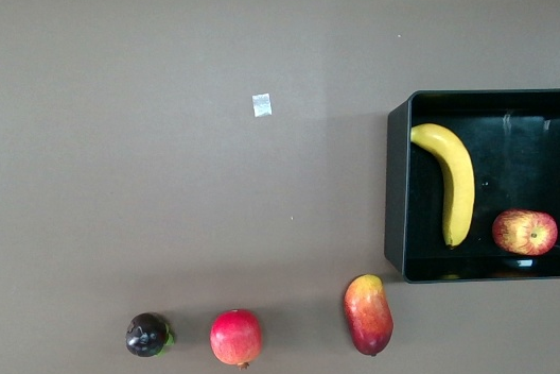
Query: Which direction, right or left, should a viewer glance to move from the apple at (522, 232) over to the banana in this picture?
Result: left
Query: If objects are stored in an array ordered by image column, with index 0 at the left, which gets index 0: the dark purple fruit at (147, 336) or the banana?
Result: the dark purple fruit
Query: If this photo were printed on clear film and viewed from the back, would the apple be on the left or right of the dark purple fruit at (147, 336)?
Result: left
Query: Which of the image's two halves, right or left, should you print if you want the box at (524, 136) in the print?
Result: right
